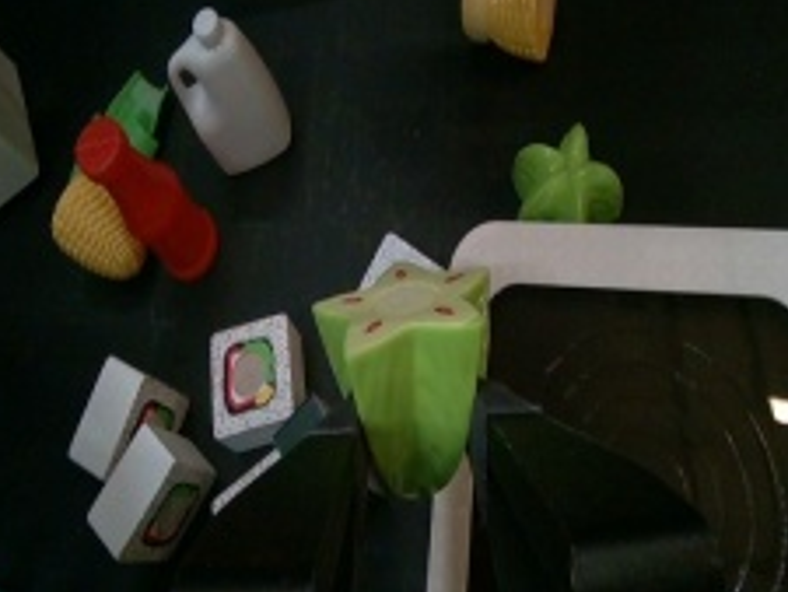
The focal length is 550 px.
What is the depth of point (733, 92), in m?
0.23
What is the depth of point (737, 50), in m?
0.23
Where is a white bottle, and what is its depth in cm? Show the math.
Location: (222, 85)
Opposite edges: (186, 113), (265, 68)
Size in pixels = √((265 - 186)² + (113 - 68)²) = 91 px
Physical size ≈ 3.7 cm
Distance = focal length · physical size / size in pixels = 550 · 3.7 / 91 = 22.4 cm
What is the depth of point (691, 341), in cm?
18.2
